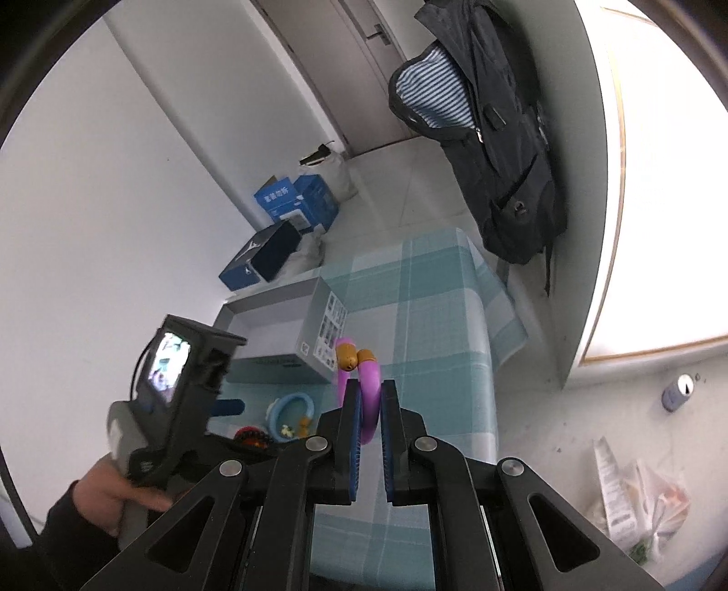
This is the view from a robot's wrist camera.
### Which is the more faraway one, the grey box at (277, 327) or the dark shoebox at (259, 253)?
dark shoebox

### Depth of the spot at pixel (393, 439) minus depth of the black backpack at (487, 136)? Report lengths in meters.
-0.23

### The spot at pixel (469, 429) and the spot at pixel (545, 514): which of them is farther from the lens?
spot at pixel (469, 429)

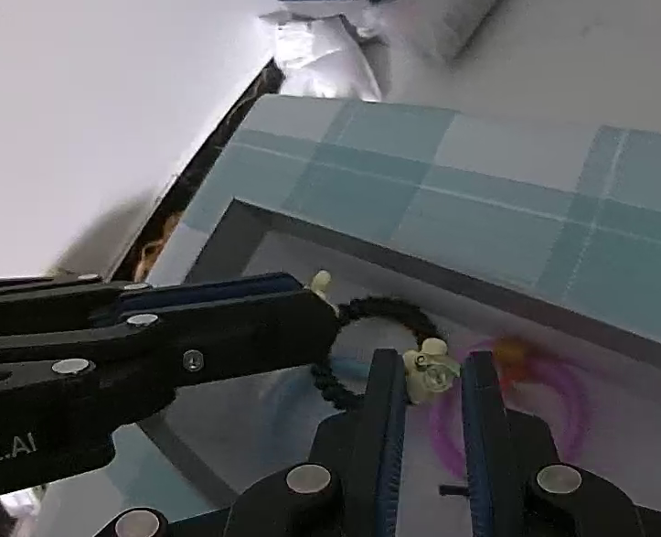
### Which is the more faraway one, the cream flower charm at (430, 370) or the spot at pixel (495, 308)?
spot at pixel (495, 308)

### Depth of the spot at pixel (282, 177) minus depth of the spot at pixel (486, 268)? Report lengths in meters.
0.09

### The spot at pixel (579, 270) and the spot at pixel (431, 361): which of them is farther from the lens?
spot at pixel (579, 270)

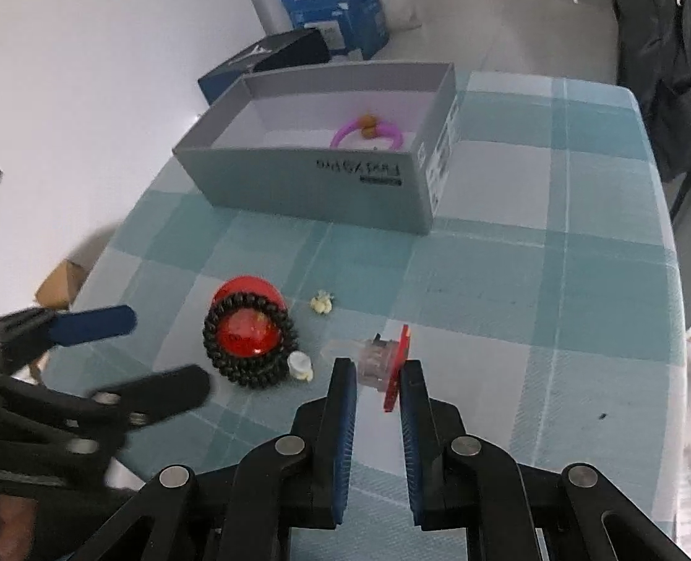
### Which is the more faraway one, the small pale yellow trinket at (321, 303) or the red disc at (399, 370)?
small pale yellow trinket

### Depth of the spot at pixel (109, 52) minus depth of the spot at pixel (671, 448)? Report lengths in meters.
0.63

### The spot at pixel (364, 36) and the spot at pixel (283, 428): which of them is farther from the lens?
spot at pixel (364, 36)

